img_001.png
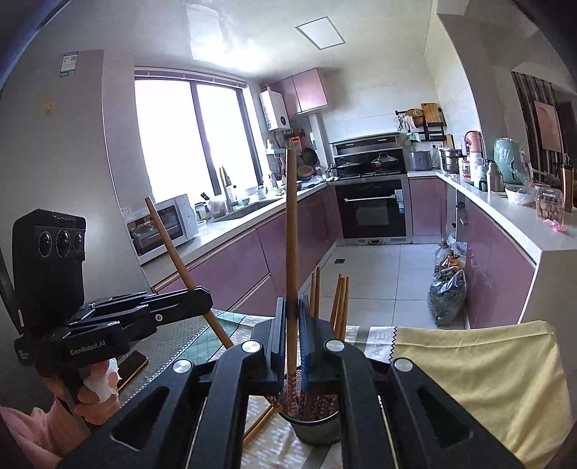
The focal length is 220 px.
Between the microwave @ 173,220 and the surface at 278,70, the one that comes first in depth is the microwave @ 173,220.
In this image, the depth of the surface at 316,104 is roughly 2.27 m.
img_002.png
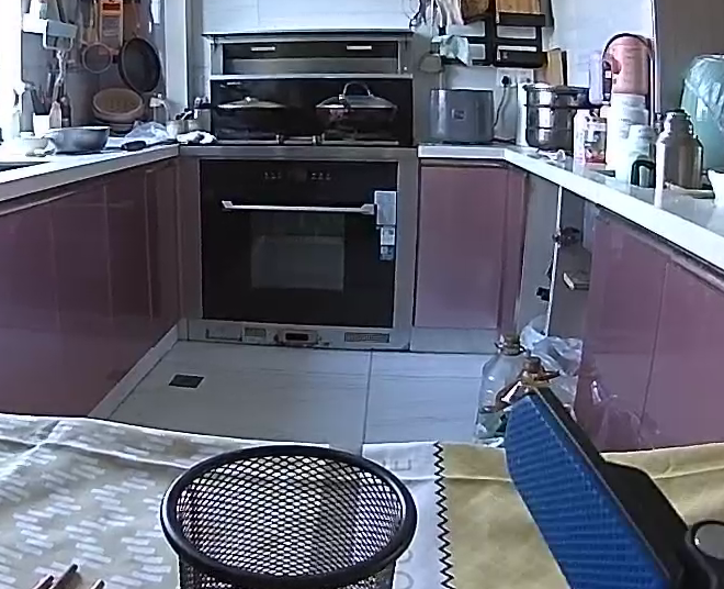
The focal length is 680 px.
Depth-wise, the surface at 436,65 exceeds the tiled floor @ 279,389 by 0.55 m.
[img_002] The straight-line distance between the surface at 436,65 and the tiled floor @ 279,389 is 1.54 m.
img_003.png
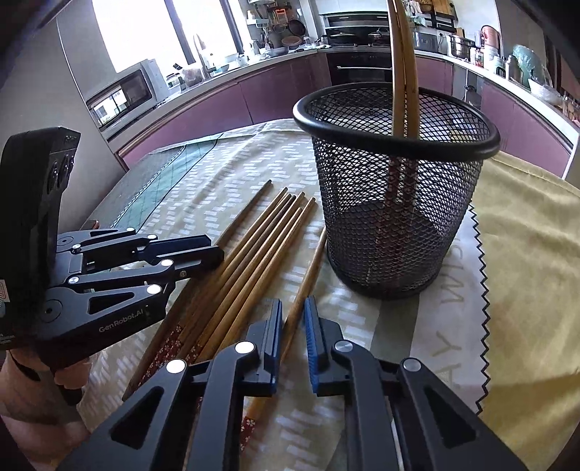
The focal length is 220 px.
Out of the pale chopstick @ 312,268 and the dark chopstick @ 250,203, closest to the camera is the pale chopstick.
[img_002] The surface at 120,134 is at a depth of 2.52 m.
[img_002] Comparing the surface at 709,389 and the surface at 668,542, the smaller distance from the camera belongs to the surface at 668,542.
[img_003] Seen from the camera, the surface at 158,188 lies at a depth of 0.28 m.
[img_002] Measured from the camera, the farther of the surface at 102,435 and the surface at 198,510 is the surface at 102,435.
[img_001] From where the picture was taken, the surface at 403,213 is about 2.11 m away.
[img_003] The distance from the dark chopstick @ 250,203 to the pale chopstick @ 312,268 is 0.09 m.
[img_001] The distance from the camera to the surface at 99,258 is 0.49 m.
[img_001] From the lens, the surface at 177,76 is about 1.33 m away.
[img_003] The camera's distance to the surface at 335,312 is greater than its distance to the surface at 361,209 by 0.04 m.
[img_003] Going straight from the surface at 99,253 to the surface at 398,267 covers 0.18 m.
